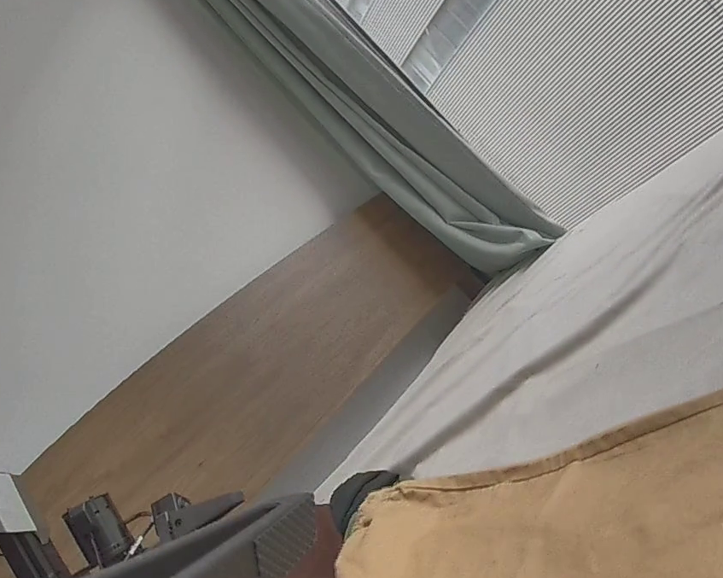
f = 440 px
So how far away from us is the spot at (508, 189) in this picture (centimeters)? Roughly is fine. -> 119 centimeters.
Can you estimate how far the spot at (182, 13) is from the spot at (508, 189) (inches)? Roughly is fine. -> 54 inches.
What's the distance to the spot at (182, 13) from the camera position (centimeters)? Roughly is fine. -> 152 centimeters.
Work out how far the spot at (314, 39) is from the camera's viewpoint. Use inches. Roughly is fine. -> 50 inches.
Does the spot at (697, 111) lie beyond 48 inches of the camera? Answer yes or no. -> No.
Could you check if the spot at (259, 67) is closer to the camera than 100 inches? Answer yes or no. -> Yes.
